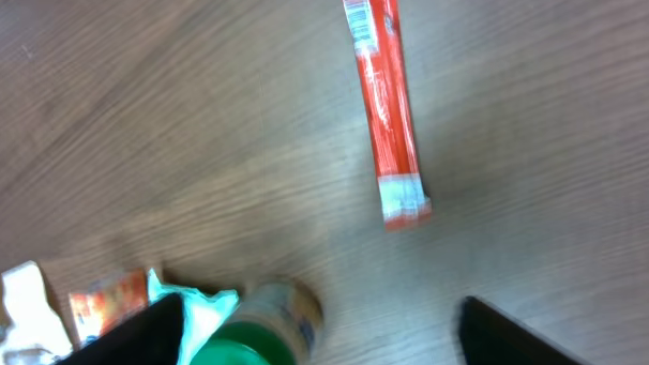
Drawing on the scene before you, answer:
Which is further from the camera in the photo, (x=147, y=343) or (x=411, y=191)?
(x=411, y=191)

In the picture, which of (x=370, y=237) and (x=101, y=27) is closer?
(x=370, y=237)

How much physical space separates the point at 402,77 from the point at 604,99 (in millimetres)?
117

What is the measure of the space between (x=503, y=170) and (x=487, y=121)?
33 mm

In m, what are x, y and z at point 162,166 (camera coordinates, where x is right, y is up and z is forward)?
(-0.133, 0.013, 0.283)

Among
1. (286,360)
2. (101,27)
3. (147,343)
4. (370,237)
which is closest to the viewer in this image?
(147,343)

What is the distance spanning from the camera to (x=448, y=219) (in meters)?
0.235

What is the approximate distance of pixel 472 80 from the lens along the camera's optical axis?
0.216 m

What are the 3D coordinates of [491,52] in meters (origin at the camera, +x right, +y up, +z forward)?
(0.102, 0.079, 0.211)

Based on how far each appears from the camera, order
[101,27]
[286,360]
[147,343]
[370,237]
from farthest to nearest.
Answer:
[101,27] → [370,237] → [286,360] → [147,343]

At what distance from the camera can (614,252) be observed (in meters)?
0.214

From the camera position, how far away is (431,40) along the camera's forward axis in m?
0.218

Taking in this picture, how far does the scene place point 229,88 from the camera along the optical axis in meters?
0.256

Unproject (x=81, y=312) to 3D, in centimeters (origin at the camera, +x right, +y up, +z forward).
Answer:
(-18.5, -9.9, 26.1)

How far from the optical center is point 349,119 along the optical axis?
9.41 inches

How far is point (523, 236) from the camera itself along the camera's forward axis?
8.87 inches

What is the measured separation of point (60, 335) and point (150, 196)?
0.190 meters

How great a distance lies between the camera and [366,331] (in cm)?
26.5

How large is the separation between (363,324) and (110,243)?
0.234m

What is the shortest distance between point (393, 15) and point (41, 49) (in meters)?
0.293

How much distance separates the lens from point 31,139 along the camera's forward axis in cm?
31.2

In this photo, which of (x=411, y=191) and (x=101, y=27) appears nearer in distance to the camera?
(x=411, y=191)

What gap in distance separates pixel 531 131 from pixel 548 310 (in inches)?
4.76
